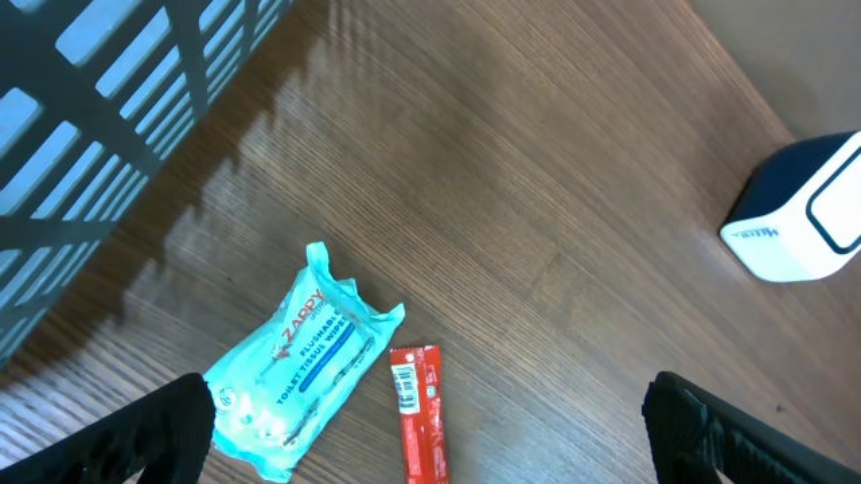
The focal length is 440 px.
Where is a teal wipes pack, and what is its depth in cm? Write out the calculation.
Pixel: (283, 382)
Edge pixels: (227, 454), (354, 280)
Size in the image = √((354 − 227)² + (454 − 280)²) = 215 px
True size ≈ 11.9 cm
Depth = focal length × true size ÷ size in the image = 440 × 11.9 ÷ 215 = 24.4 cm
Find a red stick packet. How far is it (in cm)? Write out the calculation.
Pixel: (417, 362)
Edge pixels: (401, 417), (441, 414)
Size in the image = √((441 − 401)² + (417 − 414)²) = 40 px
True size ≈ 2.8 cm
Depth = focal length × true size ÷ size in the image = 440 × 2.8 ÷ 40 = 30.8 cm
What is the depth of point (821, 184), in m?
0.358
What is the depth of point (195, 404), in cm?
8.9
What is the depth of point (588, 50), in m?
0.368
